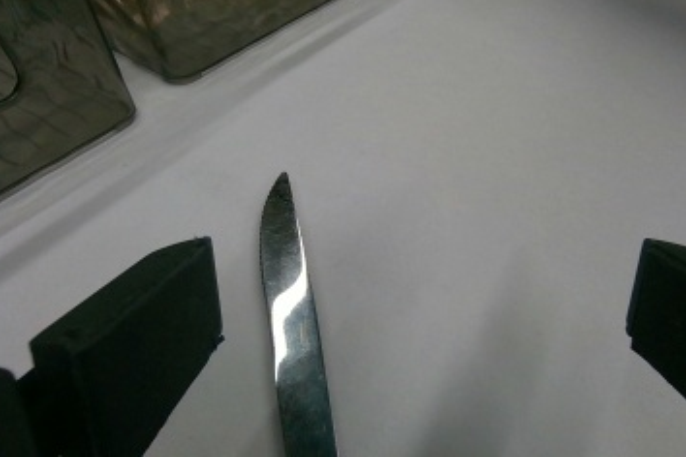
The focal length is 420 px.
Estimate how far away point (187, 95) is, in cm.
19.8
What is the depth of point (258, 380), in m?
0.122
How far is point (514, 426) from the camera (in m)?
0.122
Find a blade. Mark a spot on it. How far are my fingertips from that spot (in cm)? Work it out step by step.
Where the fingertips would meet: at (421, 252), depth ≈ 11.4 cm
Blade: at (289, 312), depth ≈ 13.3 cm
Ahead = object depth − fingertip depth = 13.3 − 11.4 = 1.9 cm
Right of the fingertips ≈ -4.0 cm
Down from the fingertips ≈ 2.0 cm
Distance = √(ahead² + right² + down²) = √(1.9² + (-4.0)² + 2.0²) = 4.9 cm
